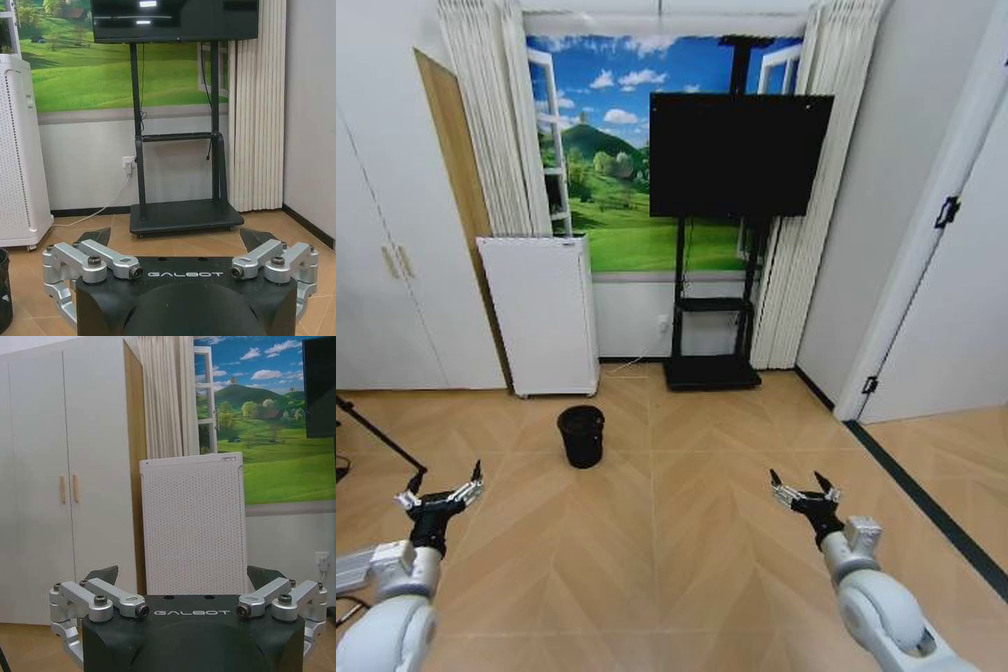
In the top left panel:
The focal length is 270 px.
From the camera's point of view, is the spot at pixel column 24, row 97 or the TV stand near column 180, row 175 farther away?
the TV stand near column 180, row 175
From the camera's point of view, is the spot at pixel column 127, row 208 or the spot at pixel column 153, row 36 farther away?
the spot at pixel column 127, row 208
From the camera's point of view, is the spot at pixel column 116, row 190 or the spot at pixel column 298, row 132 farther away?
the spot at pixel column 116, row 190
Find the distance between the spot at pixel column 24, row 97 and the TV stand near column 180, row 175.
4 feet
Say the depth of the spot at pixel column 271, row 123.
6 feet
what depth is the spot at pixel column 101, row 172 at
6 feet
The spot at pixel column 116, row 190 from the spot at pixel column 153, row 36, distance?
3 feet
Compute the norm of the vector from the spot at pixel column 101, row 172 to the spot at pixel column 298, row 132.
4 feet
